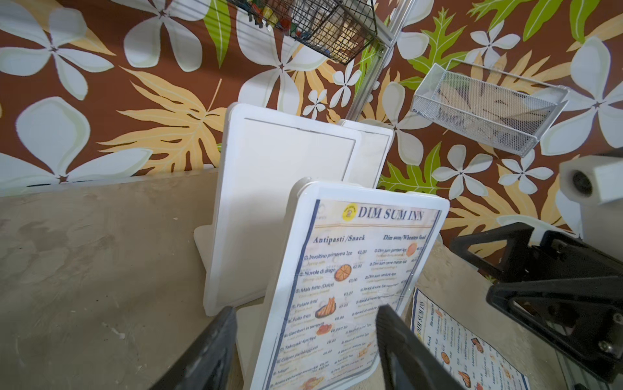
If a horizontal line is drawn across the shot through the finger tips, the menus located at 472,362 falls below it.
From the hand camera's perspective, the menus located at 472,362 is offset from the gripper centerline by 11.6 inches down.
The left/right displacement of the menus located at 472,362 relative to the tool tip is 10.2 inches to the right.
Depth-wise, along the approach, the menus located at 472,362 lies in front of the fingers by 5.3 inches.
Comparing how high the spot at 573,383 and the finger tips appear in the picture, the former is lower.
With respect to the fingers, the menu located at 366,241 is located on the right.
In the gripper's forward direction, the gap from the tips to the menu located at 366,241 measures 2.8 inches.
